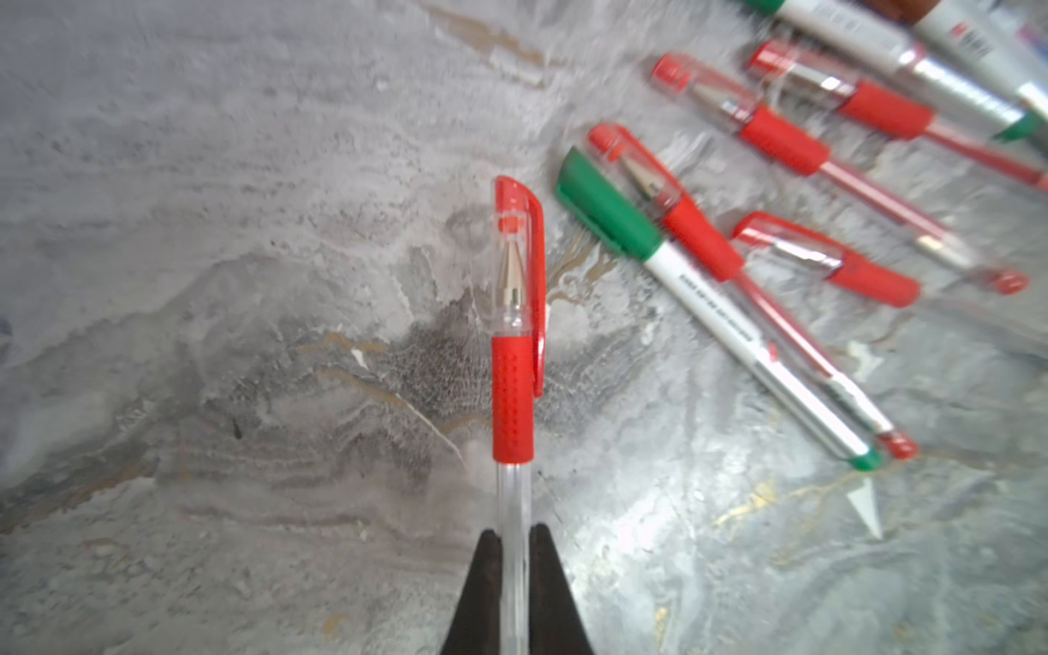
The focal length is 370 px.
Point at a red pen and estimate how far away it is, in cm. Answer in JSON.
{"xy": [762, 128], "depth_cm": 12.7}
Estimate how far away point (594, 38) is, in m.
0.133
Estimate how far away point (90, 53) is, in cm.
12.3
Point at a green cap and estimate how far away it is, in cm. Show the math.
Pixel: (587, 194)
Edges: (561, 167), (650, 255)
Size in the image = √((650 - 561)² + (255 - 167)²) = 125 px
Real size ≈ 4.0 cm
Depth = focal length · real size / size in the image = 370 · 4.0 / 125 = 11.8 cm
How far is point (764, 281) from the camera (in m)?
0.133
